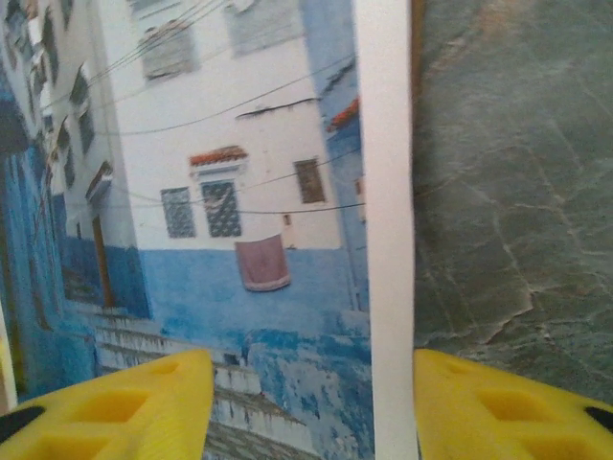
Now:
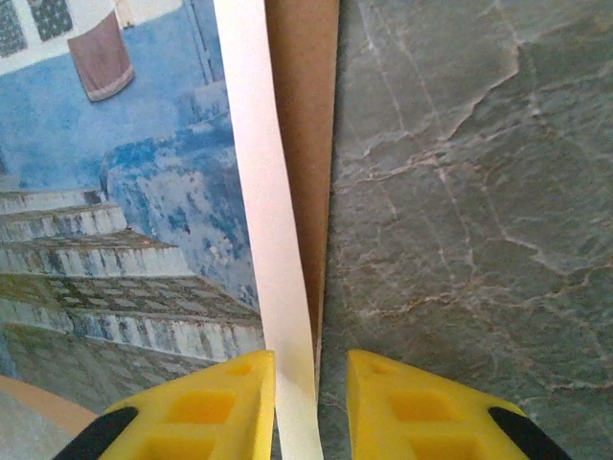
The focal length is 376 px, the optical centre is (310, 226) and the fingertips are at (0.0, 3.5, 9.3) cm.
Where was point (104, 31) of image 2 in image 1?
[269, 245]
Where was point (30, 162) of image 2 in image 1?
[176, 317]
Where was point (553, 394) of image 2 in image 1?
out of view
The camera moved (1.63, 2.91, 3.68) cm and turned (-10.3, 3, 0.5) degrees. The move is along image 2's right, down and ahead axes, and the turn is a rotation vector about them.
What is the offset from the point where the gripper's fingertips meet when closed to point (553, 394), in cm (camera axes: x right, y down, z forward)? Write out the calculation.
Same point in image 1: out of view, so can't triangulate
Estimated depth: about 7.5 cm
Right of the camera = (x - centre x) * depth / focal length = (553 - 310) * 7.5 / 376 = 4.8 cm
Down from the camera = (y - centre y) * depth / focal length = (394 - 226) * 7.5 / 376 = 3.4 cm
From the fingertips = (right, down, depth) - fingertips = (4.8, 3.4, 7.5) - (0.0, 3.5, 9.3) = (4.8, -0.1, -1.8) cm
Between the fingers? maybe
